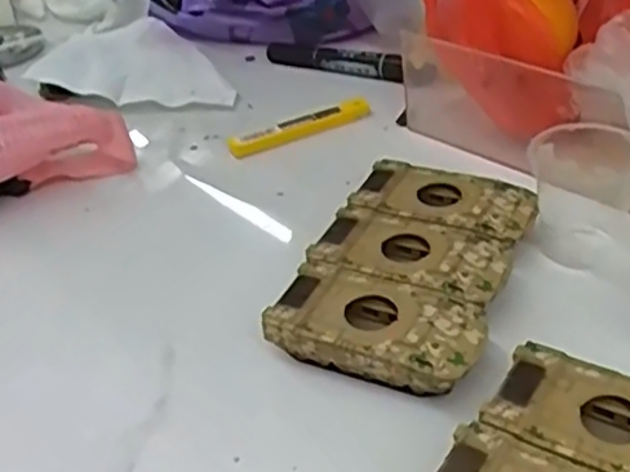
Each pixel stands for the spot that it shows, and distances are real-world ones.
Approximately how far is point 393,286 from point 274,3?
0.336 meters

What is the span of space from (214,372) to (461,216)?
15.1 cm

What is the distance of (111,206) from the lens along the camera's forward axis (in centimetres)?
50.3

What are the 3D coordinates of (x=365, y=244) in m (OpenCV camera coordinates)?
(0.026, 0.004, 0.410)

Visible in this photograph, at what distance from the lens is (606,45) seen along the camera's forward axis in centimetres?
43.5

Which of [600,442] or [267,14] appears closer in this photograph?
[600,442]

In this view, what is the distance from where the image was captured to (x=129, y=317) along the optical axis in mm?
423

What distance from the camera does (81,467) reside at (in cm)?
34.4

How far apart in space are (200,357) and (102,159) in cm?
20.6

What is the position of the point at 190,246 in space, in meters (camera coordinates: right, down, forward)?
(-0.069, 0.006, 0.446)

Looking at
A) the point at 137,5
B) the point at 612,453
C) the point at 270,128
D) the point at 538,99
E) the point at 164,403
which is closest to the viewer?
the point at 612,453

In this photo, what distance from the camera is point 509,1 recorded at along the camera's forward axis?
17.04 inches

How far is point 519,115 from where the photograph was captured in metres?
0.476

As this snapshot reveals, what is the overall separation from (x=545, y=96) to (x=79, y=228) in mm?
290

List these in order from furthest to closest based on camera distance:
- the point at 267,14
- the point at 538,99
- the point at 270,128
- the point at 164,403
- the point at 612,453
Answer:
the point at 267,14, the point at 270,128, the point at 538,99, the point at 164,403, the point at 612,453

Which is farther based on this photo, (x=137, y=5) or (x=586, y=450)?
(x=137, y=5)

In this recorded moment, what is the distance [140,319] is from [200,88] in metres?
0.246

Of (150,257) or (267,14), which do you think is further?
(267,14)

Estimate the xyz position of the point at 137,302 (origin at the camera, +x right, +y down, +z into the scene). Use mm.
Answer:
(-96, 36, 436)

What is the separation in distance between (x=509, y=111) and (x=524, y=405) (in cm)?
22.1

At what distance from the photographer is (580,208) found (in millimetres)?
426

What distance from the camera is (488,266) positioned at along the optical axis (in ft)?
1.285

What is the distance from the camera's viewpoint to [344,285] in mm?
385
